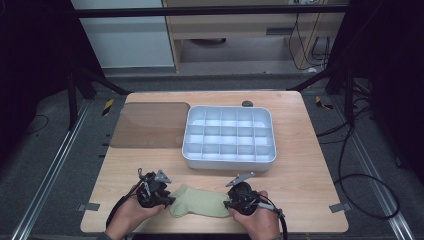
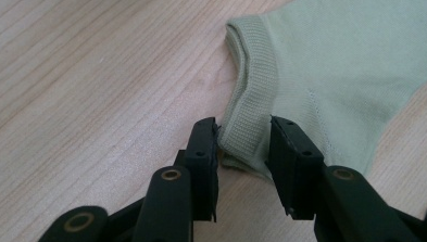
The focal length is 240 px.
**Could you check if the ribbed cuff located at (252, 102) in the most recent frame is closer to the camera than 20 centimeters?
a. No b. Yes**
b. Yes

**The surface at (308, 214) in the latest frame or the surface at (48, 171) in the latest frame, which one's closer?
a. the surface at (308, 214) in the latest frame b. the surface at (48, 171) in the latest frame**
a. the surface at (308, 214) in the latest frame

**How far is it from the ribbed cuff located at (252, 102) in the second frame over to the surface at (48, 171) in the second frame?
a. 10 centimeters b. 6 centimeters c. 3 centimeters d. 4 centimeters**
a. 10 centimeters

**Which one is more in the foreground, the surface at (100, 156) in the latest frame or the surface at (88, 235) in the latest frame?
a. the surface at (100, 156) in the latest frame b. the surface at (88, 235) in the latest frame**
b. the surface at (88, 235) in the latest frame

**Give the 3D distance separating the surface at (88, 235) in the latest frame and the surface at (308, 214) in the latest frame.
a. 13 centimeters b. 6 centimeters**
b. 6 centimeters

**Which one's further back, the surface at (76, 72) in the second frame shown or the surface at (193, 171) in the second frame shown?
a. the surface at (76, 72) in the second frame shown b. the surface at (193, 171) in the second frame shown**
a. the surface at (76, 72) in the second frame shown

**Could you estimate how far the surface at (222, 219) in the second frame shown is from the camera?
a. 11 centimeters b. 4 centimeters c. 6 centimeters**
a. 11 centimeters

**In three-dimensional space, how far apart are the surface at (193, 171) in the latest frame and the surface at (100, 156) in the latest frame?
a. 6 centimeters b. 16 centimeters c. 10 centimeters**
a. 6 centimeters

